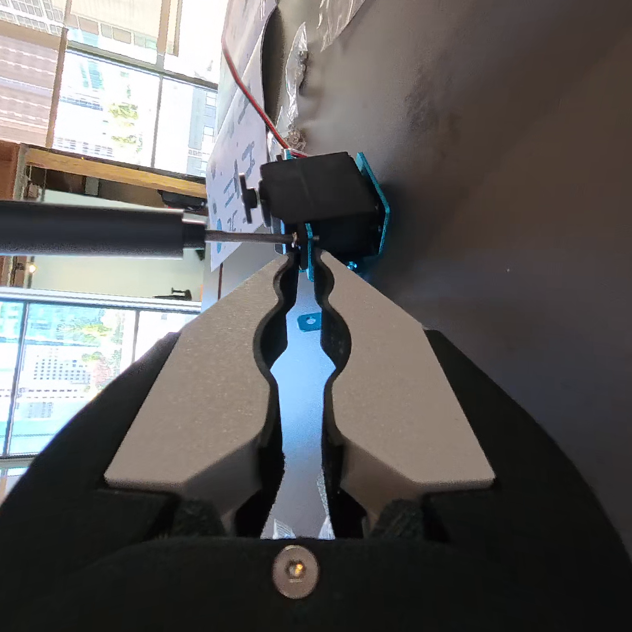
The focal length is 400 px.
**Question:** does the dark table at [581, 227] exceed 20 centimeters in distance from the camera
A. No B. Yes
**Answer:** A

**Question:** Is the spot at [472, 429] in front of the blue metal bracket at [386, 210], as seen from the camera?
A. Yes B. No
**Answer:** A

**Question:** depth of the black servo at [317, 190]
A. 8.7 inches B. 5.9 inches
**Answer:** B

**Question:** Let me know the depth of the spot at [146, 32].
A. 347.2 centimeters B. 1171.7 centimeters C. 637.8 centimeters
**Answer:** A

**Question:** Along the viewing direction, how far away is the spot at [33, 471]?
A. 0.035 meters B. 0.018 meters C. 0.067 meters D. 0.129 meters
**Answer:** C

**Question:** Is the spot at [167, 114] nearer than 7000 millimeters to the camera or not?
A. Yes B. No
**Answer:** A

